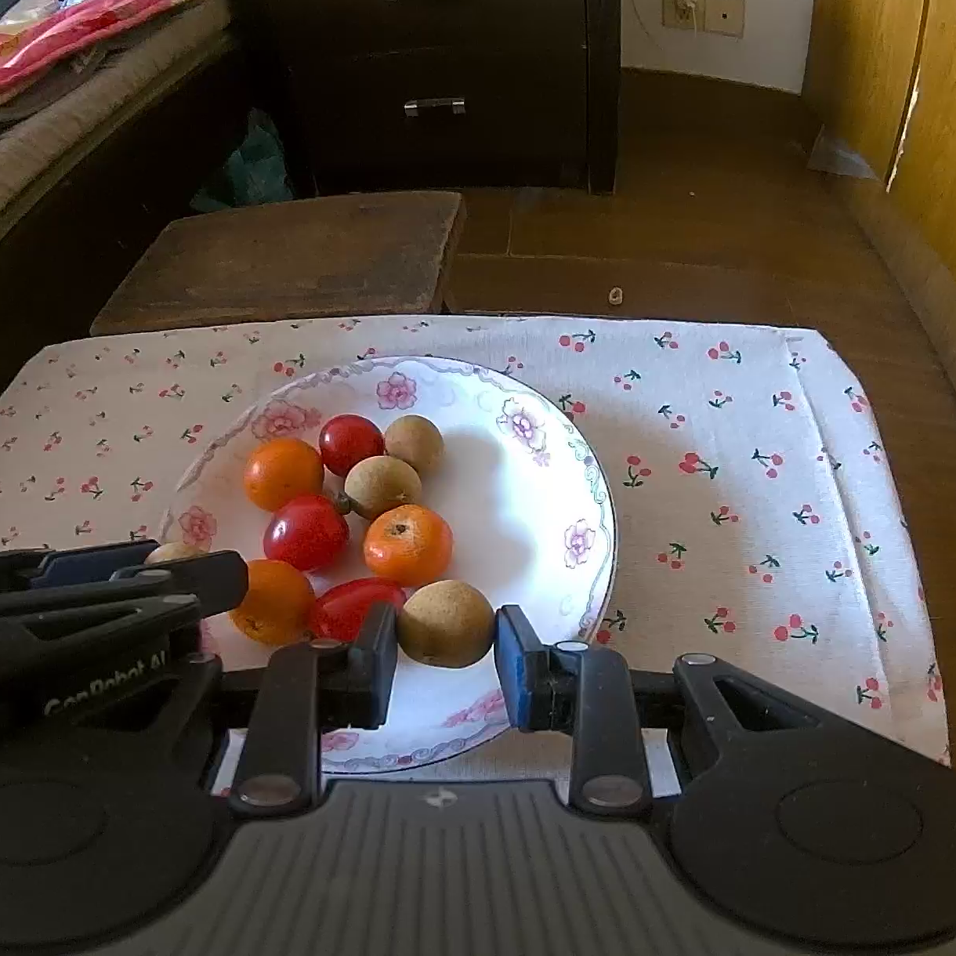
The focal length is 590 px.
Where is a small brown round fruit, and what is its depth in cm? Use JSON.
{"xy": [444, 624], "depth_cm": 13.9}
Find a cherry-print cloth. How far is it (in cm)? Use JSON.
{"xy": [762, 533], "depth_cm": 22.7}
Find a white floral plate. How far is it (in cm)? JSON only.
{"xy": [519, 487], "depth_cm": 24.7}
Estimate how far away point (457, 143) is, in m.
0.808
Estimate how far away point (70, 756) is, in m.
0.055
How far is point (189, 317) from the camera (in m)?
0.375
